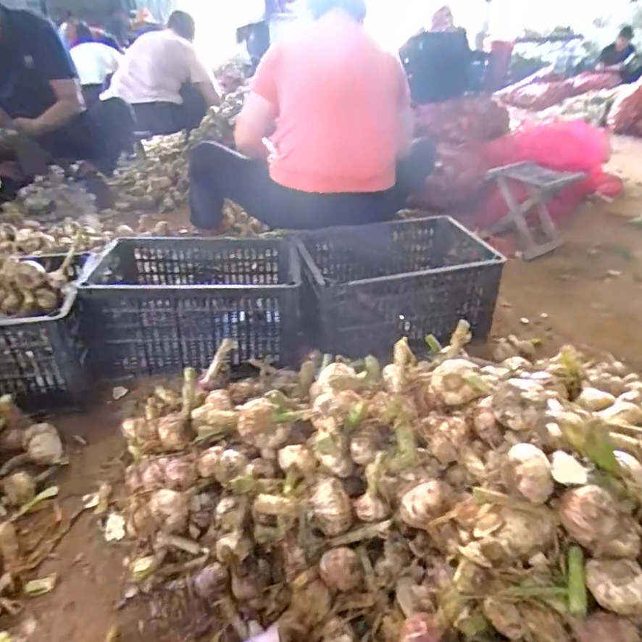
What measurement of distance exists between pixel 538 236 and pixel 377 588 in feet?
5.842

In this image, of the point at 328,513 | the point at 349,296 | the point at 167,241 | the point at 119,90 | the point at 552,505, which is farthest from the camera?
the point at 119,90

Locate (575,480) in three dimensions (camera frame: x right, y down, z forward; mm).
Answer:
(231, 144, 420)

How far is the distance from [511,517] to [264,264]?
34.94 inches

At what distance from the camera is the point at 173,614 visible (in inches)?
24.52

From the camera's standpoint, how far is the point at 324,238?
127.9 cm

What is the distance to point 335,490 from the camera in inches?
21.38

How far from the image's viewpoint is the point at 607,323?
4.018 ft

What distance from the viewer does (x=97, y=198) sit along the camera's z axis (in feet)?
6.498

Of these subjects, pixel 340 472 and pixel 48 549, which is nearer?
pixel 340 472

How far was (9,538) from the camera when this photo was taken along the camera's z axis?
69.9 cm

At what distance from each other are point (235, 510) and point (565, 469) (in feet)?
1.426

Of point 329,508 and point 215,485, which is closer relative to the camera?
point 329,508

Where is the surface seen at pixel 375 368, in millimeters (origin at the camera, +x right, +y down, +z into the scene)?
(87, 75, 734)

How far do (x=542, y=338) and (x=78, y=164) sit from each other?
7.024 ft

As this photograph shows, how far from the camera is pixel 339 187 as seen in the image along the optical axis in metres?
1.401

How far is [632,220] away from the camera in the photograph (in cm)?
189.4

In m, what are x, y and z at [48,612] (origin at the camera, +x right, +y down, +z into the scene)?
(-0.366, 0.392, 0.622)

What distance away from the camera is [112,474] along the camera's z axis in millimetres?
816

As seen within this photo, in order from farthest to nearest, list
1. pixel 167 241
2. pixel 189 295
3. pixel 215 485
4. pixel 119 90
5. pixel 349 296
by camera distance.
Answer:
pixel 119 90 > pixel 167 241 > pixel 349 296 > pixel 189 295 > pixel 215 485

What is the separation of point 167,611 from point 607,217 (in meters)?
2.118

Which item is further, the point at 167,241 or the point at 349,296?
the point at 167,241

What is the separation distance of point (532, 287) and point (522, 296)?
9.3 cm
